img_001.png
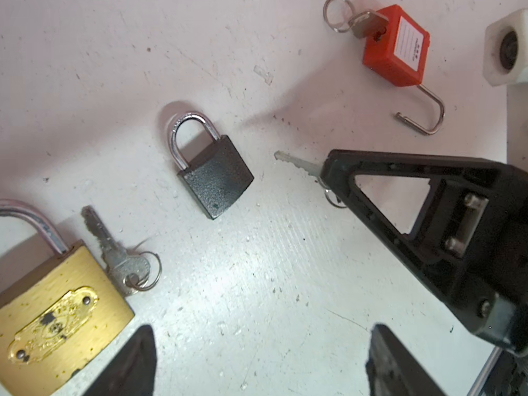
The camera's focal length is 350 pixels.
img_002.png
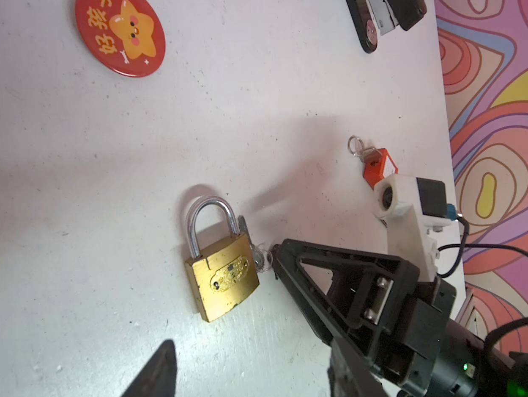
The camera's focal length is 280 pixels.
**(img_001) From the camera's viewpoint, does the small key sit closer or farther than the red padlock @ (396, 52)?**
closer

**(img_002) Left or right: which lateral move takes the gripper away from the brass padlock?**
right

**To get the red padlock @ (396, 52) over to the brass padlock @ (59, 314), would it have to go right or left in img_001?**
left

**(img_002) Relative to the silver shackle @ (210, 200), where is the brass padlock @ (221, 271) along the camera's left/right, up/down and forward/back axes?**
right 0.8 cm / down 4.3 cm / back 0.4 cm

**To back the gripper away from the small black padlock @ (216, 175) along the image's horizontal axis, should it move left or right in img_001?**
right

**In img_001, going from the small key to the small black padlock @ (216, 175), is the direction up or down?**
up

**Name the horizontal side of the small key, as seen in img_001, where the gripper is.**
right

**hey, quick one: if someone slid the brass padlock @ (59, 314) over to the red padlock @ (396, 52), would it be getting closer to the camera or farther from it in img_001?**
farther

